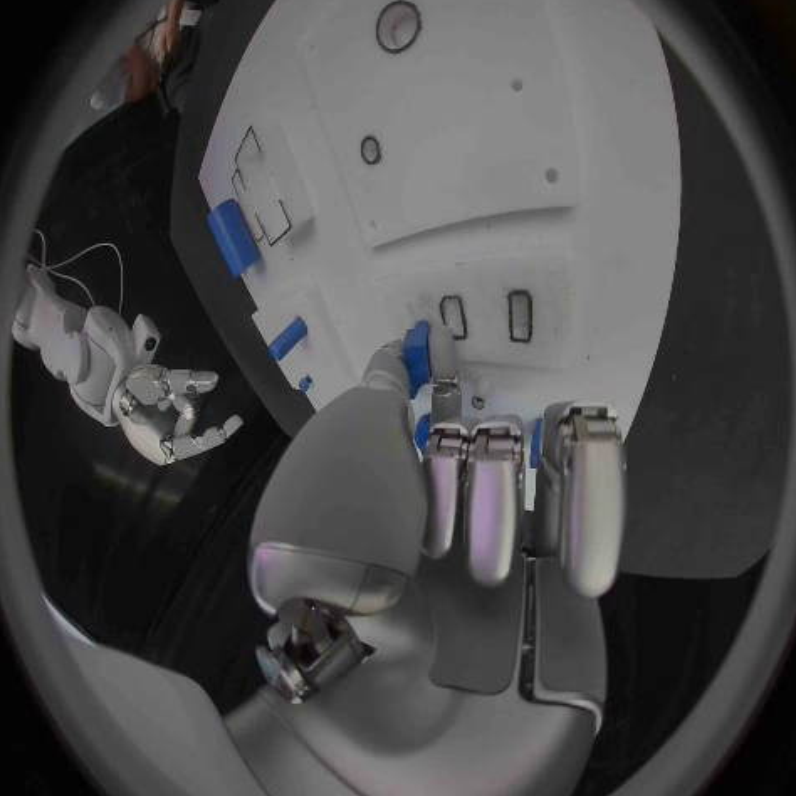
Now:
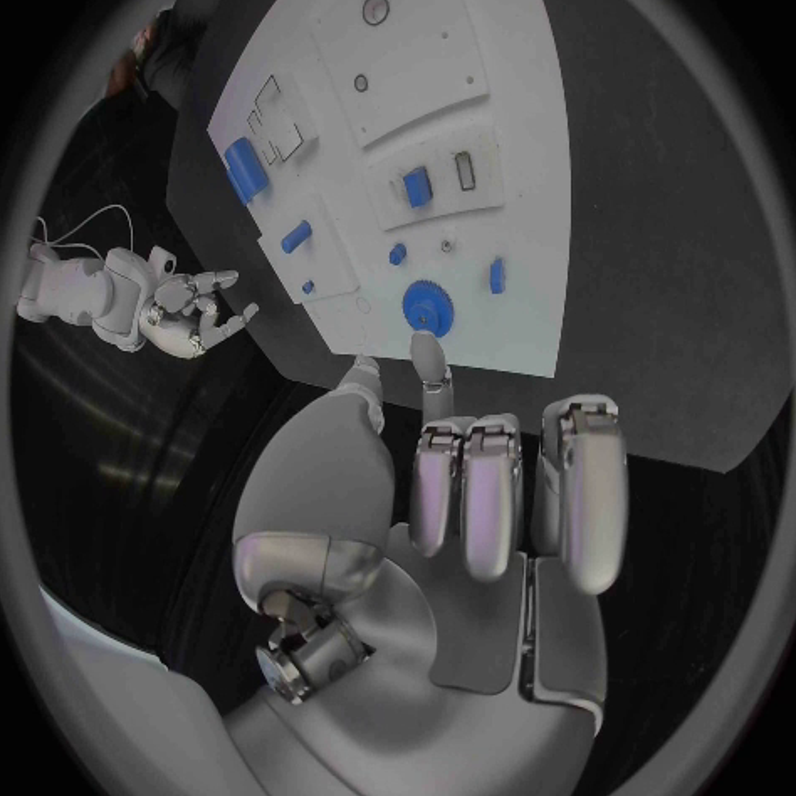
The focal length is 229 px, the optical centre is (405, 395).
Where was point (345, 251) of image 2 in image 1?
[348, 359]
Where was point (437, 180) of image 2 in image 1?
[476, 319]
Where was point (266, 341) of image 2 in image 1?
[266, 401]
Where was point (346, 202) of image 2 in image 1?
[350, 308]
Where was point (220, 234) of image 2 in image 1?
[218, 290]
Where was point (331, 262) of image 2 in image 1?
[331, 370]
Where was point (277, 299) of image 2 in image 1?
[276, 373]
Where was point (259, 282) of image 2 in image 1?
[258, 350]
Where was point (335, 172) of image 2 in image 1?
[335, 267]
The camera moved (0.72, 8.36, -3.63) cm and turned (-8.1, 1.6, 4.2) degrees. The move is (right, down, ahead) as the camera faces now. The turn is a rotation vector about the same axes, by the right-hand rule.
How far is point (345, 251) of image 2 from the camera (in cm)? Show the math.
Same point in image 1: (348, 359)
Lens distortion: too large to triangulate
Depth by eye ≈ 24.5 cm
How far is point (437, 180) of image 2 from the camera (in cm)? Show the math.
Same point in image 1: (476, 319)
Lens distortion: too large to triangulate
Depth by eye ≈ 14.9 cm
